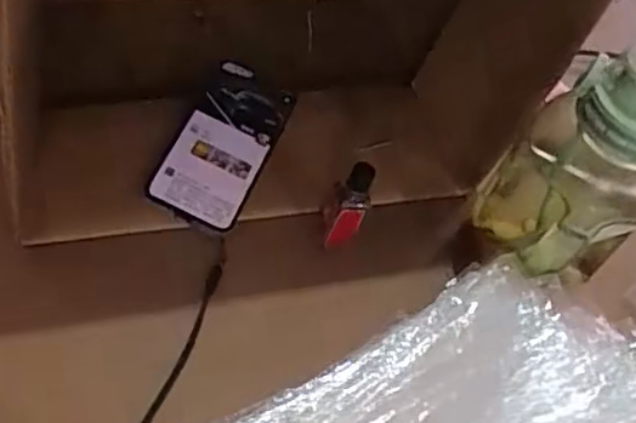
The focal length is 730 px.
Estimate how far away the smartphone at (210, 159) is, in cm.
60.6
